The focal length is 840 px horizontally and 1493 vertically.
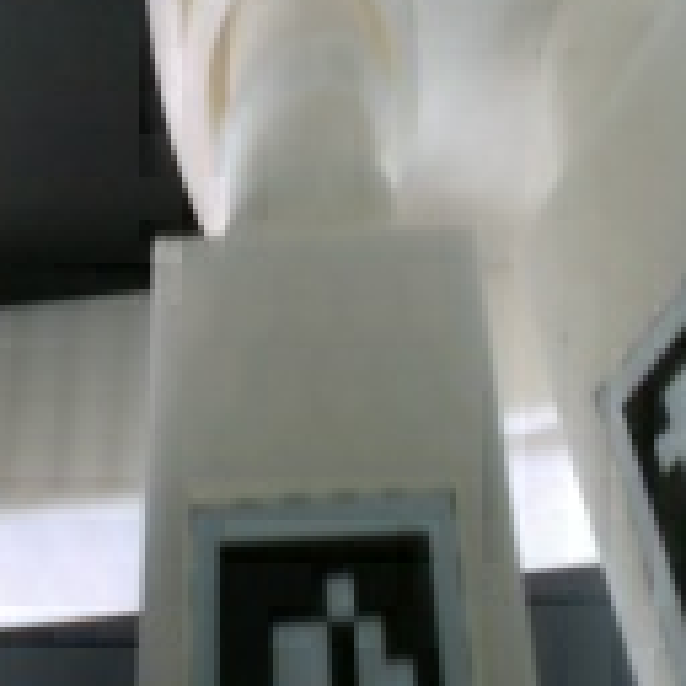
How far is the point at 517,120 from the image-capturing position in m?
0.15

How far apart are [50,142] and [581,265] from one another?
0.301ft

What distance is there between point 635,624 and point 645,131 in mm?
36

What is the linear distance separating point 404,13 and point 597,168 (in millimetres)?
36

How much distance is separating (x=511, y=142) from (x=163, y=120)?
6.1cm

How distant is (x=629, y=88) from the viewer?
0.392 feet

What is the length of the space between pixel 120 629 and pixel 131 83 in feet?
0.32

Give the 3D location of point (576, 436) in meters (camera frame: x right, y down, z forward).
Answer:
(0.032, 0.007, 0.120)

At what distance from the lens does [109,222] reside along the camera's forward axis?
16.0 cm

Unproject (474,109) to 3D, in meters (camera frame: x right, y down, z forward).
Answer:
(0.022, -0.022, 0.144)

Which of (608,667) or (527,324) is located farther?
(608,667)

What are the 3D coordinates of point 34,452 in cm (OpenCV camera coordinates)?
(-5.6, 1.1, 15.0)

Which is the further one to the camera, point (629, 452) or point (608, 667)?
point (608, 667)

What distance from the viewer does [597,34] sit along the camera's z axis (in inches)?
5.20

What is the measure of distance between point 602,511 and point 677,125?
0.096 ft

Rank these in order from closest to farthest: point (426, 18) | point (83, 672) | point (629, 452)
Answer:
point (629, 452), point (426, 18), point (83, 672)

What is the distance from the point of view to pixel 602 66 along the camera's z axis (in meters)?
0.13

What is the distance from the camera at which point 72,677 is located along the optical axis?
0.731ft

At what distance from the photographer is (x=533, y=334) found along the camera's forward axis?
152 millimetres

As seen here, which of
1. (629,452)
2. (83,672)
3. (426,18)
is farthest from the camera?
(83,672)

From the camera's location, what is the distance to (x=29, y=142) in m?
0.15

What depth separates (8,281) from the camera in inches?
6.41
